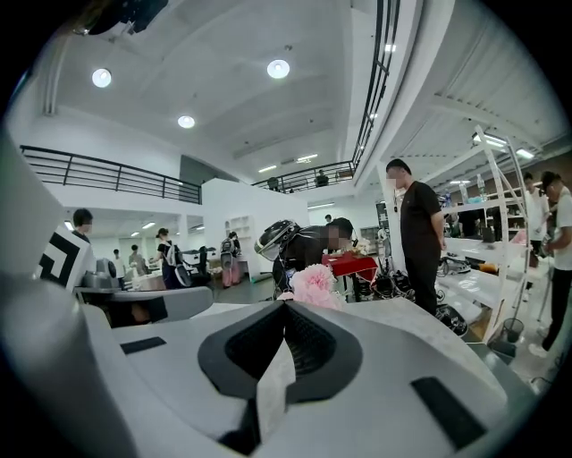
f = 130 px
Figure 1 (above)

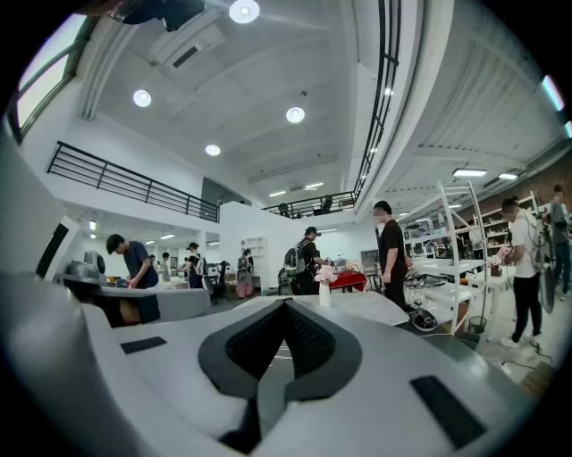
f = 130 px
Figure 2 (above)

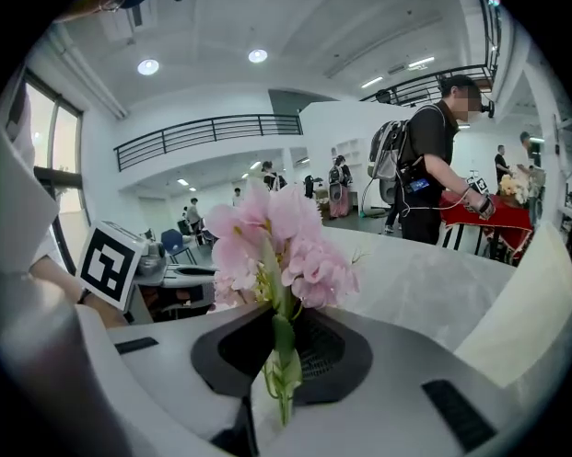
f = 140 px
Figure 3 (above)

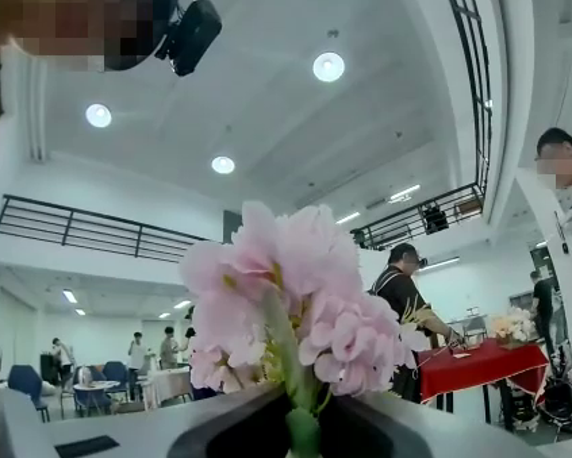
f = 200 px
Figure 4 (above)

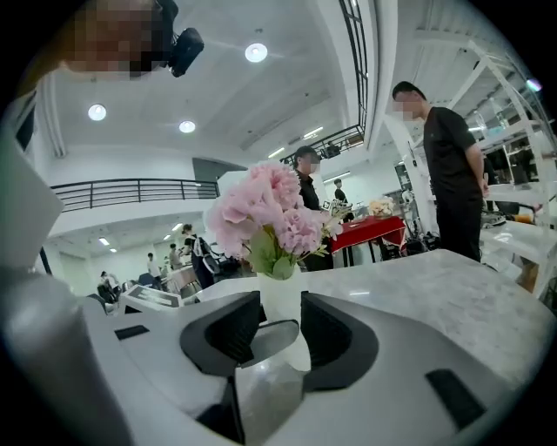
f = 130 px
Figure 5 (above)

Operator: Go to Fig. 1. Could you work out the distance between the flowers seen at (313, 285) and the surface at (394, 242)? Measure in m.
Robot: 2.85 m
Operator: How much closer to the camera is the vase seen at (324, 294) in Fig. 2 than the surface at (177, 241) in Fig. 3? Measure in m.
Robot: 1.44 m
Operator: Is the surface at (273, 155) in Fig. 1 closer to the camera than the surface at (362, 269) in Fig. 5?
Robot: no
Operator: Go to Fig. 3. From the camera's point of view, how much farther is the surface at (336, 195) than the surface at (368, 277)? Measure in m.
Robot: 2.90 m
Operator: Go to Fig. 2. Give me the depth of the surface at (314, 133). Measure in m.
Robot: 5.00 m
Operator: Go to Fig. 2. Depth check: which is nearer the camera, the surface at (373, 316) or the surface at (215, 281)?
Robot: the surface at (373, 316)
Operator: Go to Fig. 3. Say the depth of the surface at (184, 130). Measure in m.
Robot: 3.03 m
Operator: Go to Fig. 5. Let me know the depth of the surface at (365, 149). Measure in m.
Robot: 3.66 m
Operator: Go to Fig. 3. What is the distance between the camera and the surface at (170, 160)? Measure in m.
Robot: 3.04 m
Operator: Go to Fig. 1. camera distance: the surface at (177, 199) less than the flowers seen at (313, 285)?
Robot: no
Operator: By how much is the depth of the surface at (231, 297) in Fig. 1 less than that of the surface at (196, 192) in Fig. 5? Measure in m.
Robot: 1.88 m
